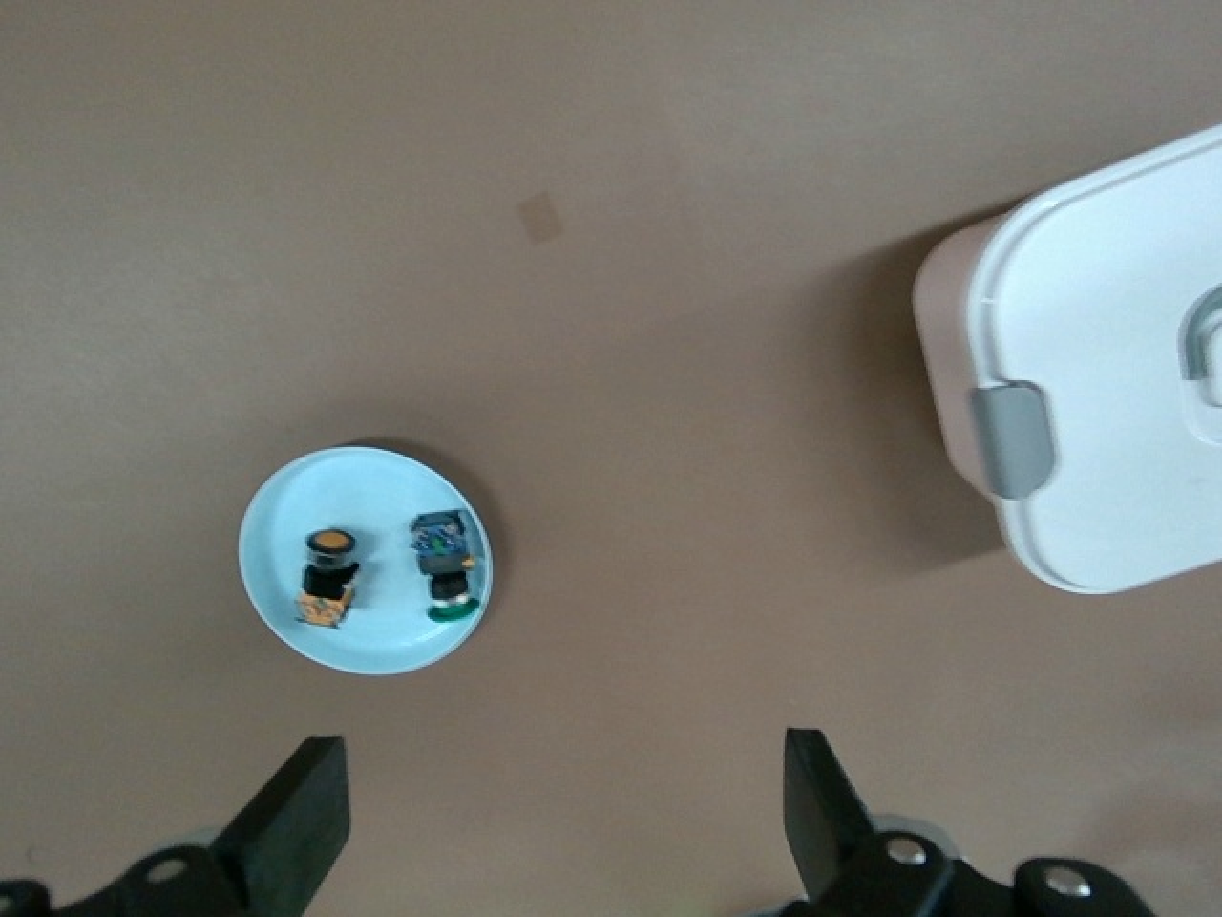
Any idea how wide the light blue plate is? 0.185 m
